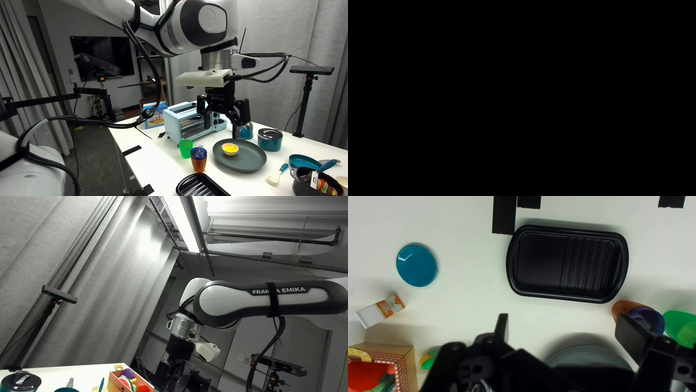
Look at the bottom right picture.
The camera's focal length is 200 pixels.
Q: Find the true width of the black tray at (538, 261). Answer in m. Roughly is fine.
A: 0.15m
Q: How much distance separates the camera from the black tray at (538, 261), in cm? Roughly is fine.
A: 45cm
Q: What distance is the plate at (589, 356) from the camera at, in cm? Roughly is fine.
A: 51cm
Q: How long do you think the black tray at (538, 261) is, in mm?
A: 257mm
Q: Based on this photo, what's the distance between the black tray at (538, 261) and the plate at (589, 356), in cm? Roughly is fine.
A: 27cm
